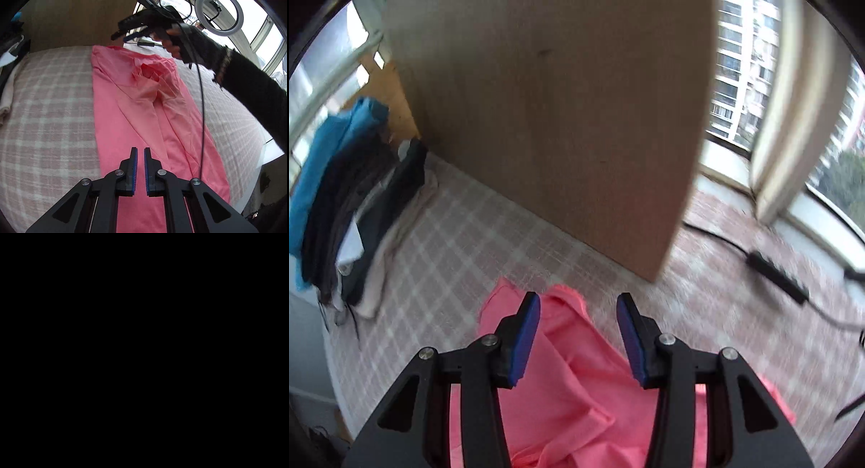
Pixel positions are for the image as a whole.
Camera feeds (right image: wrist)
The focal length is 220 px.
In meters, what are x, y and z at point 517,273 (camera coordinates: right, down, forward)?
(-0.055, 0.030, 0.191)

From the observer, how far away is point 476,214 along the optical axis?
0.239 metres

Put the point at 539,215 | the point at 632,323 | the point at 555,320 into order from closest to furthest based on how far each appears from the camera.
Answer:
the point at 632,323
the point at 555,320
the point at 539,215

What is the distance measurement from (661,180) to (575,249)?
11.3 centimetres

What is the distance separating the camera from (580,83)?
0.245 feet

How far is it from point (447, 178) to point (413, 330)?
0.769 feet

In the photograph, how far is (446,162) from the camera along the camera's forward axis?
318 mm

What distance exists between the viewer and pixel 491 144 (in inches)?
6.63

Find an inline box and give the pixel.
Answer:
(775,273)

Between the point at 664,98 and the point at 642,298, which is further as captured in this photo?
the point at 642,298

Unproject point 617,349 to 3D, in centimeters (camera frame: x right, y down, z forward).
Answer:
(2.8, 7.9, 14.4)

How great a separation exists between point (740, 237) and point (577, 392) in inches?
7.26

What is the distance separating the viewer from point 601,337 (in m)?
0.147

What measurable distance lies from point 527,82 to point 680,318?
18.2 cm

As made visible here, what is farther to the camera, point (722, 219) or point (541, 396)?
point (722, 219)

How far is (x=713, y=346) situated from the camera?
0.126m

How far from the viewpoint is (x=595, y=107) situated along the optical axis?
0.082 meters

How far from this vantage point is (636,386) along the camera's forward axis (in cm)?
12.6
